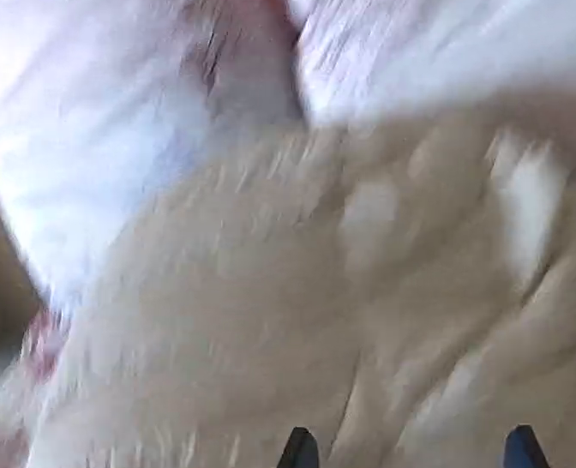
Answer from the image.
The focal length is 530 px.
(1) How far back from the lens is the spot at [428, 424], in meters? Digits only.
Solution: 0.131
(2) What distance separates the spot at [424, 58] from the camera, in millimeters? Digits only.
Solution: 359
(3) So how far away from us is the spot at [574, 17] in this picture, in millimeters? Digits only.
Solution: 290
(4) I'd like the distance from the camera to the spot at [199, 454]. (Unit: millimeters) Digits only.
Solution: 151
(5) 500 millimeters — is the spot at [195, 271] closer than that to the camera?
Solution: yes
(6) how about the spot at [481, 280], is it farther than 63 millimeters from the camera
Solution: yes
